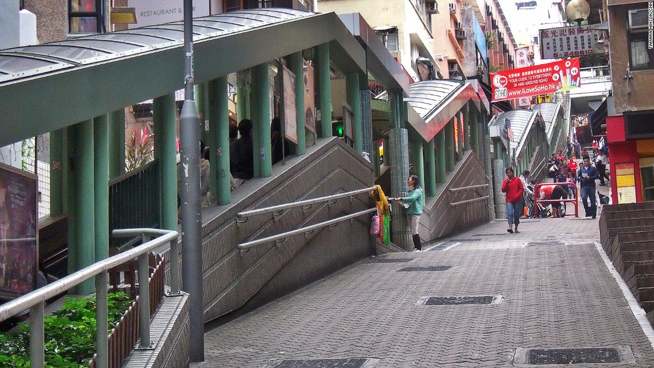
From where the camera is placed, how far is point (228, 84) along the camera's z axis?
10.5 m

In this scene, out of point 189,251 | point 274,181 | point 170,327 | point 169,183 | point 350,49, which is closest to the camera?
point 170,327

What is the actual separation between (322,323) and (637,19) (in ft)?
61.4

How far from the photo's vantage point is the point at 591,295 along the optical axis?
363 inches

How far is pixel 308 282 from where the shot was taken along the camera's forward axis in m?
11.4

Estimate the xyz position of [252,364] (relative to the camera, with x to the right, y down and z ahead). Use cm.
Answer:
(-57, 139, 683)

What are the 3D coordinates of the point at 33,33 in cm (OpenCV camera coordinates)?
(-377, -193, 1140)

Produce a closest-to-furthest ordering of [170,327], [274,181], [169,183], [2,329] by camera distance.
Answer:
1. [2,329]
2. [170,327]
3. [169,183]
4. [274,181]

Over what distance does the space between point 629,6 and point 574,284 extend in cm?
1628

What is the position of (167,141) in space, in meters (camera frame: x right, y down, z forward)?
(-1.52, -0.41, 8.48)

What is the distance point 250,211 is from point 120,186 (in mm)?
1430

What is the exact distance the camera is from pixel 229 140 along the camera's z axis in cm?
1107

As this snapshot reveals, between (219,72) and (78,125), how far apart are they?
241 centimetres

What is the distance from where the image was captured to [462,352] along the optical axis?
6.79m

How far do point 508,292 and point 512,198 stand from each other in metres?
10.7

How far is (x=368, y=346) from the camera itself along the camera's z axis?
7.33 meters

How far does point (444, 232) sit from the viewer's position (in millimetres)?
20422

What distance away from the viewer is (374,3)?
37219 mm

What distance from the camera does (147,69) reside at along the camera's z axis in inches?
303

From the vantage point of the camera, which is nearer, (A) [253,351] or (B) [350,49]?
(A) [253,351]

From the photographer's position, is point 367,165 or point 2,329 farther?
point 367,165

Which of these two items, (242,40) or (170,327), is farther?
(242,40)

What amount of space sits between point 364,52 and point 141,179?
7589 mm
